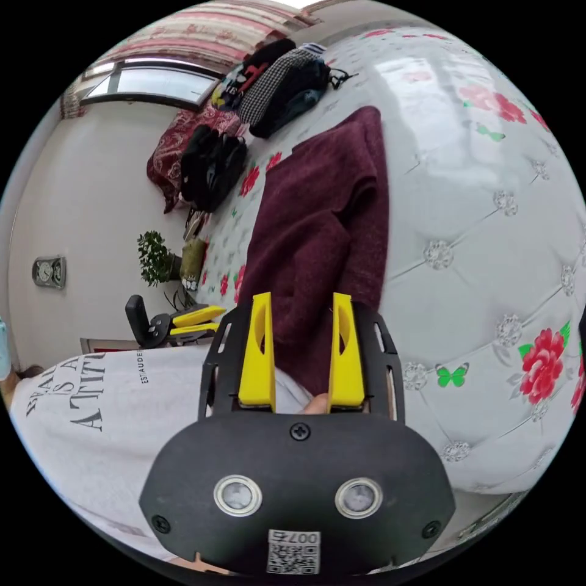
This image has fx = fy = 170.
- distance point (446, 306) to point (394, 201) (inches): 7.5
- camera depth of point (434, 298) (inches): 7.5
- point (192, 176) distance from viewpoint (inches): 29.1
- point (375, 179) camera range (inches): 9.2
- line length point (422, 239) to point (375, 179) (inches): 5.2
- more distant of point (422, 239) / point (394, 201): point (394, 201)
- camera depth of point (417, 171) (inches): 7.8
